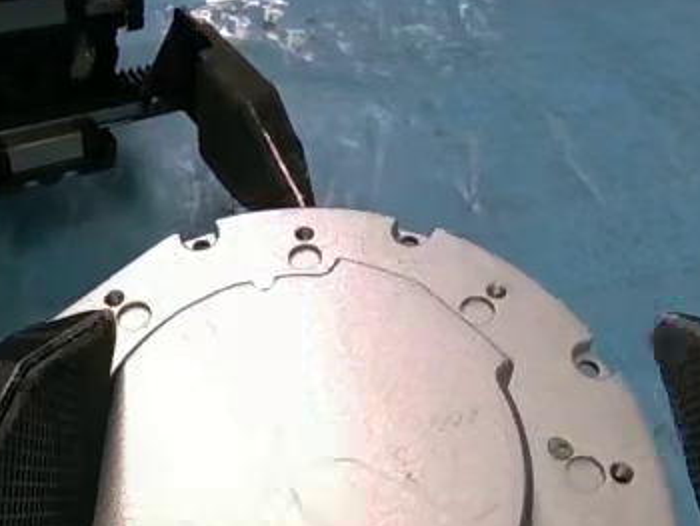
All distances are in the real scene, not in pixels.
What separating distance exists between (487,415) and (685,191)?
0.173 metres

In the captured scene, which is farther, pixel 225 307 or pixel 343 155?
pixel 343 155

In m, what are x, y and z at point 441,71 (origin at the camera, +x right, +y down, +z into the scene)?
(0.034, -0.073, 0.304)

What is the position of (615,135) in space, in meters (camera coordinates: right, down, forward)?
(0.087, -0.042, 0.267)

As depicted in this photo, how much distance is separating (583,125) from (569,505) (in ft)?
0.669

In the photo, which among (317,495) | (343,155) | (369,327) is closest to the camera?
(317,495)

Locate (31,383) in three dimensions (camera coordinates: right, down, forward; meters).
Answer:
(-0.031, 0.012, 0.074)

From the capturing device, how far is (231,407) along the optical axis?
94mm

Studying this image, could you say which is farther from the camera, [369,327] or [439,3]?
[439,3]

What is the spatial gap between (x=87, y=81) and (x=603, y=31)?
0.215 m

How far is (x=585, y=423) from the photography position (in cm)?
9.4

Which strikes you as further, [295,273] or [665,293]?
[665,293]

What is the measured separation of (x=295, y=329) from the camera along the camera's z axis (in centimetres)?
10.3

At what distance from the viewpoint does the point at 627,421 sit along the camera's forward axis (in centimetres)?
9.4

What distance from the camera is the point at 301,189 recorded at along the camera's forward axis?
0.551 ft

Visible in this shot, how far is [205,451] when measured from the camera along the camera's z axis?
0.090m

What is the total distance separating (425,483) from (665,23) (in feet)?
0.960

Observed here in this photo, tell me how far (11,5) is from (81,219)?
2.99 inches

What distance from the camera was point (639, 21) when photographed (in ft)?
1.086

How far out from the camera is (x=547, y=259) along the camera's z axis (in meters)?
0.220

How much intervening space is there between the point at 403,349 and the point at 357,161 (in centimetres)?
15.9

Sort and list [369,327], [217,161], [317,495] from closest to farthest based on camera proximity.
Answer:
[317,495], [369,327], [217,161]

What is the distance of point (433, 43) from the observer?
32.1 cm
